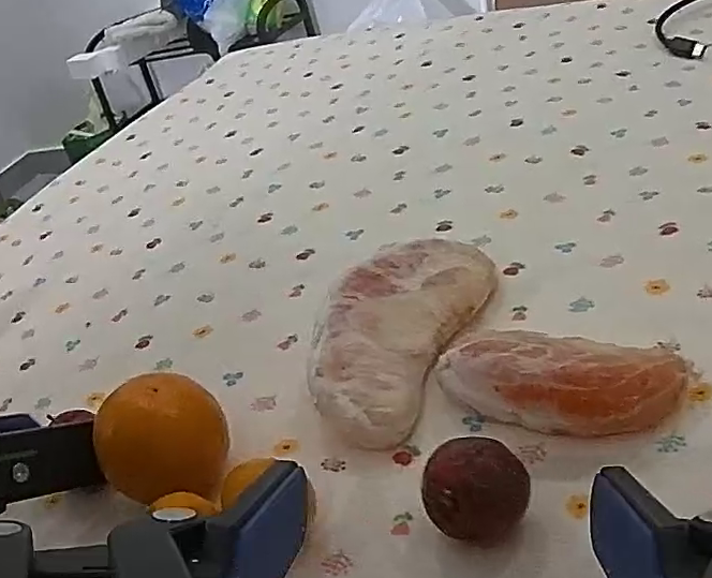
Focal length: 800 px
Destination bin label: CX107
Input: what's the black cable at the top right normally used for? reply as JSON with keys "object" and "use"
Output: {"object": "black cable", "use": "connecting devices for charging or data"}
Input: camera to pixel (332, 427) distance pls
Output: Its depth is about 24.1 centimeters.
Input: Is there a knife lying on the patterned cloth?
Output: No, there's no knife in view on the cloth.
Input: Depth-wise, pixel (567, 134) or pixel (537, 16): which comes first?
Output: Pixel (567, 134) is nearer the lens.
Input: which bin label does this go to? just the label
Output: CX107
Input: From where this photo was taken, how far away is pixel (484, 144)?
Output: Roughly 37.2 centimeters from the viewpoint.
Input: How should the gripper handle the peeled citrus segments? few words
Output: Gently, with a light grip.
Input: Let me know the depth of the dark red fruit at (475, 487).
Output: Looks like 18.1 centimeters.
